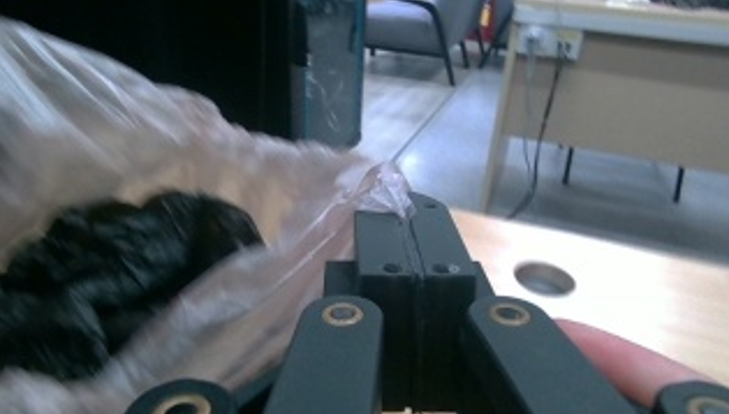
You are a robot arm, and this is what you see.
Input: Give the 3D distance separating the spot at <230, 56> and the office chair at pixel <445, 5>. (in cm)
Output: approx. 203.6 centimetres
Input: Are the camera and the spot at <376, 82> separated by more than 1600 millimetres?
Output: yes
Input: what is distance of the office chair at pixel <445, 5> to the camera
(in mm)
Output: approx. 3088 millimetres
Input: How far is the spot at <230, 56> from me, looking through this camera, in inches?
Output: approx. 56.7 inches
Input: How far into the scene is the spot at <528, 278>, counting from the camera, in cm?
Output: approx. 41.7 centimetres
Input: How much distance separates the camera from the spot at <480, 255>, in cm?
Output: approx. 44.4 centimetres
